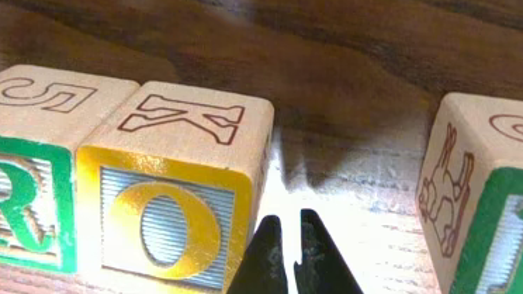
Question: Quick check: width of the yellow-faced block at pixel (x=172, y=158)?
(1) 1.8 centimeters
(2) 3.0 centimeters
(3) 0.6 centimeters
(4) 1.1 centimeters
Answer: (2)

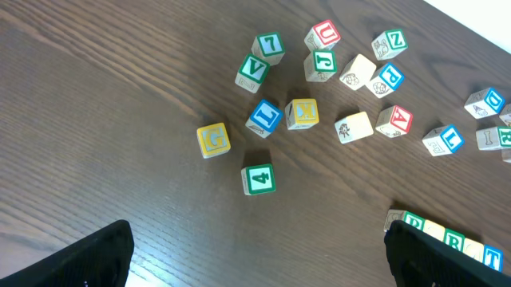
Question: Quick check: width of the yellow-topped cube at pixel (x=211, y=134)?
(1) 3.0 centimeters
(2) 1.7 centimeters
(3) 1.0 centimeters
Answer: (1)

